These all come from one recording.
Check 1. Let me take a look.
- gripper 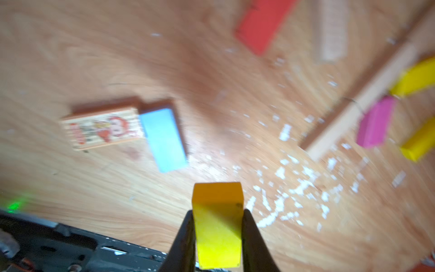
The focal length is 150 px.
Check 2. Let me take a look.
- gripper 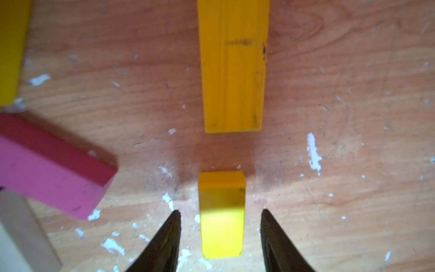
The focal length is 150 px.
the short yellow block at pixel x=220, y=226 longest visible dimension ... 5.6 cm
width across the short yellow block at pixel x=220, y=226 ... 2.7 cm
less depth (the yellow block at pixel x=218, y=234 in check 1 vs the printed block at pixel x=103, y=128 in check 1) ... the yellow block
